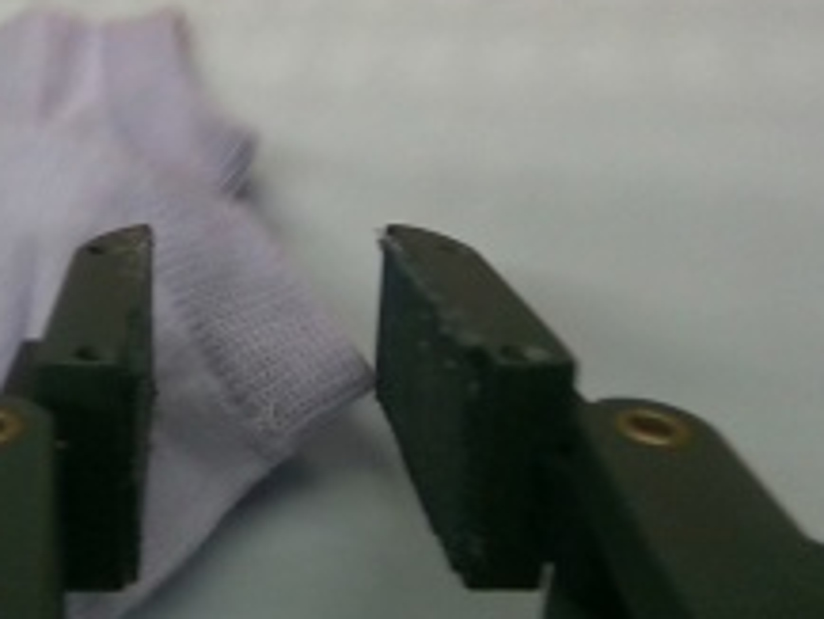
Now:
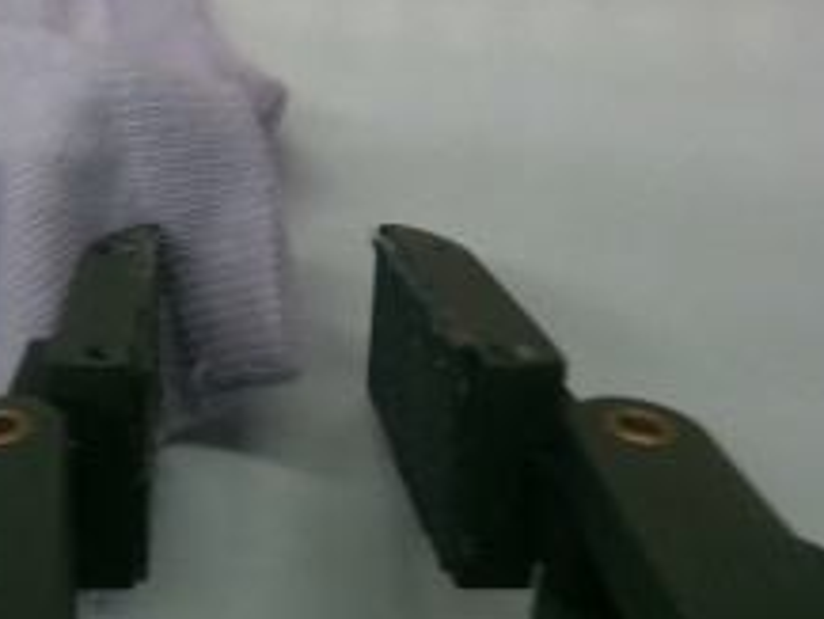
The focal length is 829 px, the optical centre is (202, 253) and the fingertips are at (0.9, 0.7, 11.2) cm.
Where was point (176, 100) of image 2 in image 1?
[158, 148]
